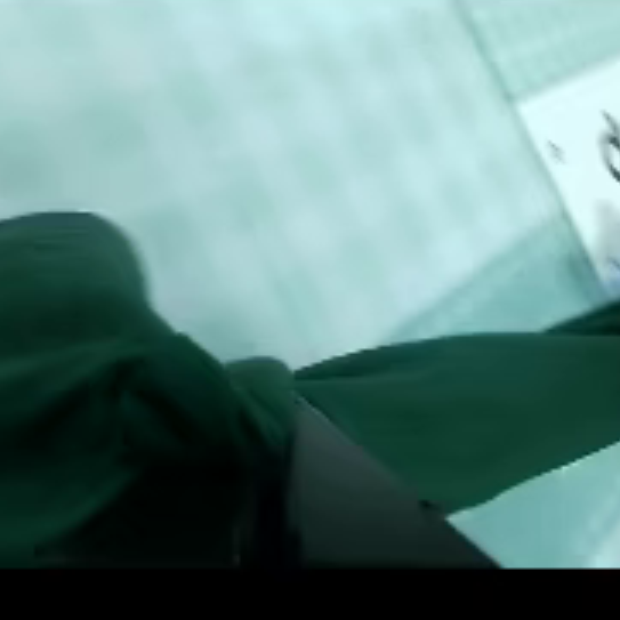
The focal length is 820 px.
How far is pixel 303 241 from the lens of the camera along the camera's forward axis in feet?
1.996

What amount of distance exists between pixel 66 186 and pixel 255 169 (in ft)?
0.497

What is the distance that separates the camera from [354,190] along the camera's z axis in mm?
660

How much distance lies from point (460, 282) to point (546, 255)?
0.462ft

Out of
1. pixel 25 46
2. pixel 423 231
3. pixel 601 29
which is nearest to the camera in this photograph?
pixel 25 46

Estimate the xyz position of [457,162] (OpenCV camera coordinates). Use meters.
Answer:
(0.135, -0.135, 0.757)

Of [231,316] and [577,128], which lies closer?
[231,316]

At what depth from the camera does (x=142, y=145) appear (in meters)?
0.542

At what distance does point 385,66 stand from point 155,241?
1.039 ft

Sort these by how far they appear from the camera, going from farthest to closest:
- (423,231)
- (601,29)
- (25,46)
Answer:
1. (601,29)
2. (423,231)
3. (25,46)

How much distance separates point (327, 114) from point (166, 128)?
0.159 metres

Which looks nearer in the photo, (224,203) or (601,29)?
(224,203)

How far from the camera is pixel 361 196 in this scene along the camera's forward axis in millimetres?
663

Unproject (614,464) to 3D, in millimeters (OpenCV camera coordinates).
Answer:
(288, 146, 790)

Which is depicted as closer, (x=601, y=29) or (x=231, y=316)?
(x=231, y=316)

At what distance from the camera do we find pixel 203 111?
23.06 inches

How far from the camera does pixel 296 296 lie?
1.928 ft

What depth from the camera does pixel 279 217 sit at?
600mm

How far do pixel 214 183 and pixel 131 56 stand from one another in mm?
104

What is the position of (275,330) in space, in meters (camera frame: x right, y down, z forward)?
(-0.024, 0.014, 0.567)

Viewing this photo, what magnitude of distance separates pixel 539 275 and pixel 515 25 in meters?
0.288

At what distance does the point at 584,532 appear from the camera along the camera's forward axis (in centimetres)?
73.3

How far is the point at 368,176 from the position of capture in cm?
67.5
